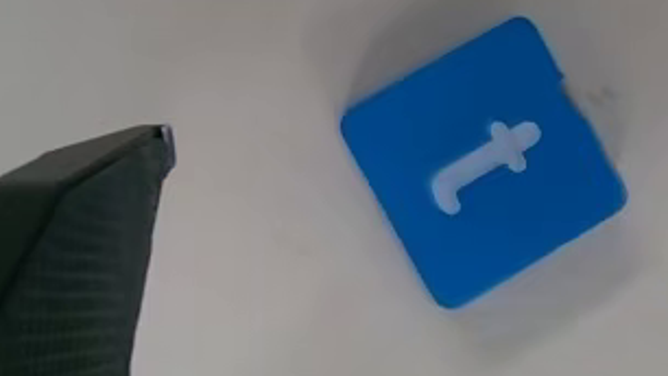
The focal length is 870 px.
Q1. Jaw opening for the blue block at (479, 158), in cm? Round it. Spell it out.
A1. Three centimetres.

